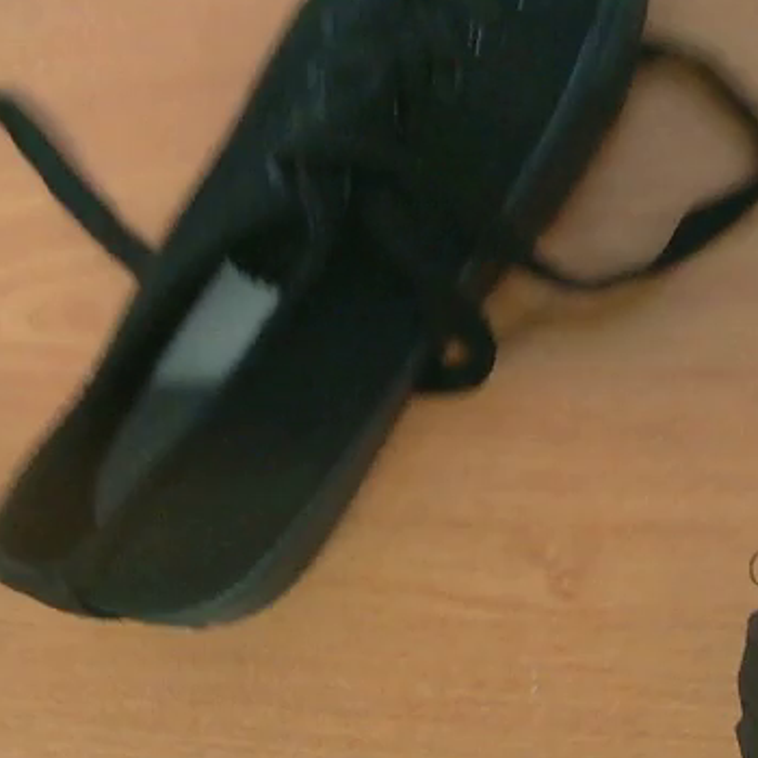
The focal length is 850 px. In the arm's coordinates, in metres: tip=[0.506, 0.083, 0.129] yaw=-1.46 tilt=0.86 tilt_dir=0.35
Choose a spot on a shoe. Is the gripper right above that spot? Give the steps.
Shoe: pixel (442, 87)
Going straight down, the gripper lands at: (468, 649)
Offset right in the image ~ 0.007 m (measured parallel to the ground, though from here the point appears left of the landing spot)
Offset up in the image ~ 0.124 m
Image right, in the arm's axes = (cos(yaw), sin(yaw)) = (cos(-1.46), sin(-1.46)) = (0.111, -0.994)
Image up, in the arm's axes = (-sin(yaw), cos(yaw)) = (0.994, 0.111)
Move = offset right * image right + offset up * image up = 0.007 * (0.111, -0.994) + 0.124 * (0.994, 0.111) = (0.124, 0.007) m
New position = tip + move = (0.506, 0.083) + (0.124, 0.007) = (0.630, 0.090) m
Distance to move = sqrt(0.124**2 + 0.007**2) = 0.124 m
Lined up (within 0.02 m)? 0.124 >= 0.02, so no
